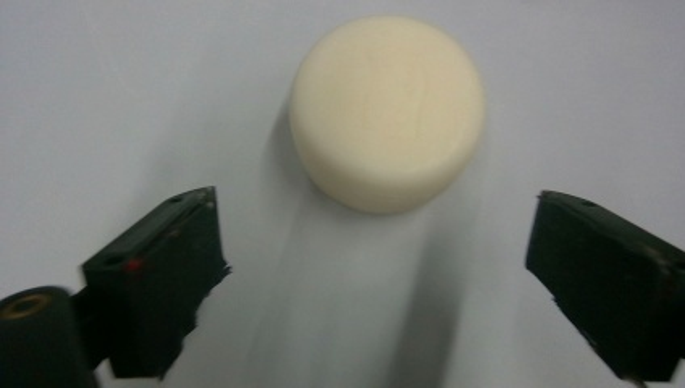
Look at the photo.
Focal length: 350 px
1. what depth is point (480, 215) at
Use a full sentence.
The range from the camera to point (480, 215) is 0.137 metres.
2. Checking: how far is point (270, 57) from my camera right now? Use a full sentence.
From the viewpoint of this photo, point (270, 57) is 0.155 metres away.
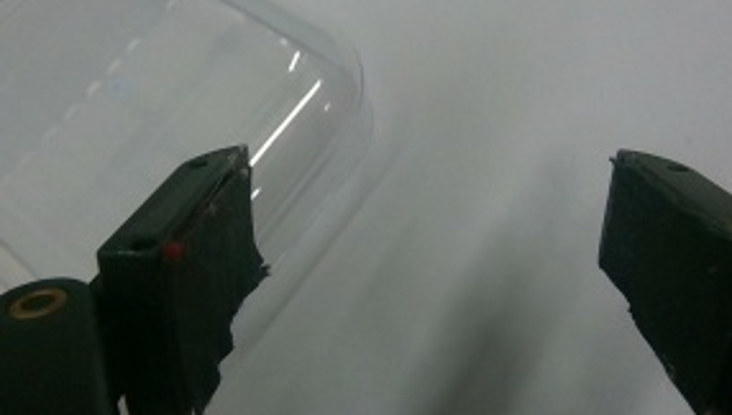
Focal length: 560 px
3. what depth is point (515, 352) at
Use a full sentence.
The range from the camera to point (515, 352) is 0.128 metres.
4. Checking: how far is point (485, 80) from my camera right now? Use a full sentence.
From the viewpoint of this photo, point (485, 80) is 0.151 metres away.
